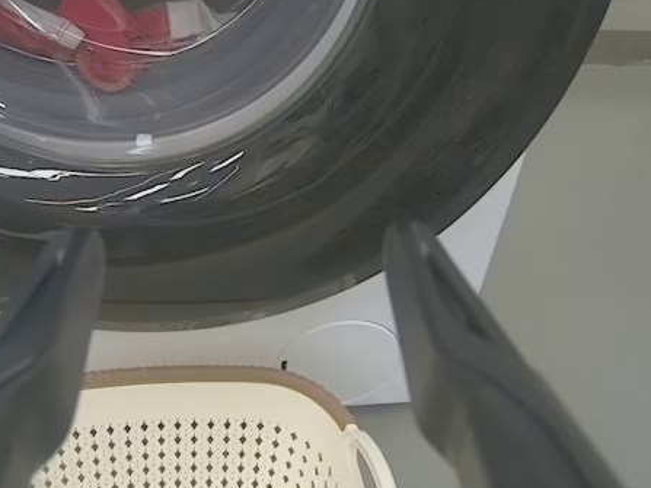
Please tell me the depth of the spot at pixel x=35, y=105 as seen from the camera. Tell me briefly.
Looking through the camera, the spot at pixel x=35, y=105 is about 44.5 cm away.
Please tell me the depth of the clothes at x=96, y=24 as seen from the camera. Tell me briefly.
Looking through the camera, the clothes at x=96, y=24 is about 47.9 cm away.
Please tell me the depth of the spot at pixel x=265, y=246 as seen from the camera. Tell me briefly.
Looking through the camera, the spot at pixel x=265, y=246 is about 42.8 cm away.
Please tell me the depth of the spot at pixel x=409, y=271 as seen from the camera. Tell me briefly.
Looking through the camera, the spot at pixel x=409, y=271 is about 9.5 cm away.
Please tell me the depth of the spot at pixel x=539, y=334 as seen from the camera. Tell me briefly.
Looking through the camera, the spot at pixel x=539, y=334 is about 82.8 cm away.
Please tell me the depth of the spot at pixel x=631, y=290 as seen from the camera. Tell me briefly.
Looking through the camera, the spot at pixel x=631, y=290 is about 90.7 cm away.
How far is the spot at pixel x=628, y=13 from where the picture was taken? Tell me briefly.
Measured from the camera, the spot at pixel x=628, y=13 is 149.8 cm away.
